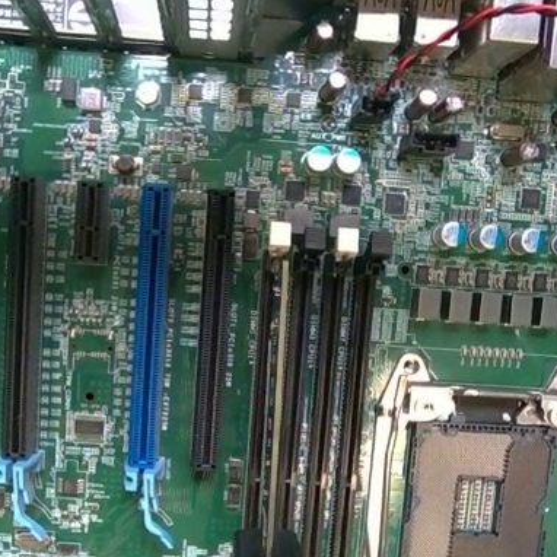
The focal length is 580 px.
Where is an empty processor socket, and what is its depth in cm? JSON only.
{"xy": [480, 508], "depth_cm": 20.2}
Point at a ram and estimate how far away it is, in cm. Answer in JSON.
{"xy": [267, 471], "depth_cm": 19.8}
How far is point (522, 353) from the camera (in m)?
0.199
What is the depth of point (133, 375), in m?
0.189
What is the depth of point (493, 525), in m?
0.203
